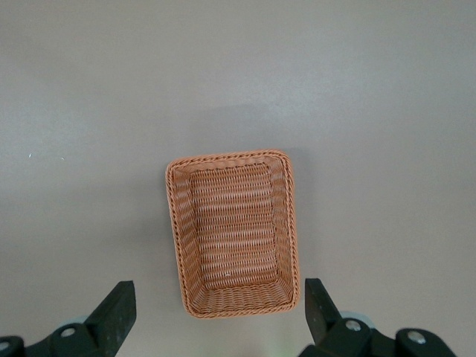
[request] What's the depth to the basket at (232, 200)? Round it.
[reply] 61 centimetres from the camera.
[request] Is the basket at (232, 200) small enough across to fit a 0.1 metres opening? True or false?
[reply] false
